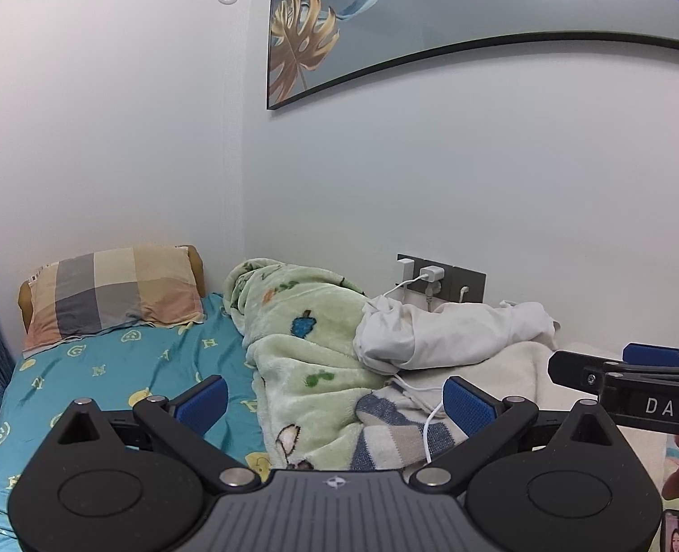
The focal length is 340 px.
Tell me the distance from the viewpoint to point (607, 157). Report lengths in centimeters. Its depth is about 44.1 cm.
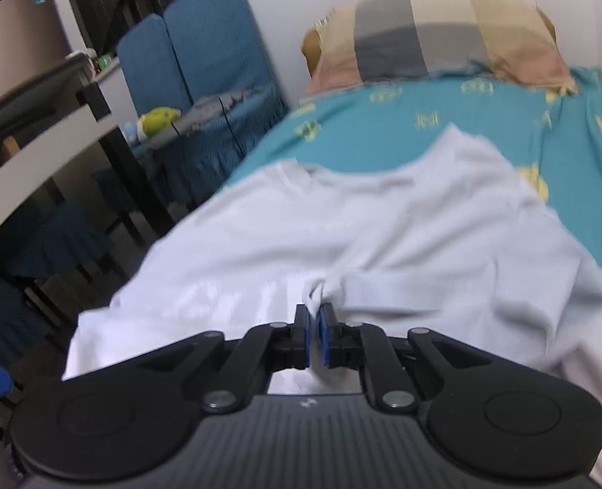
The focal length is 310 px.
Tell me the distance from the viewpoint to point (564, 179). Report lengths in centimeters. Its depth is about 23.4 cm.
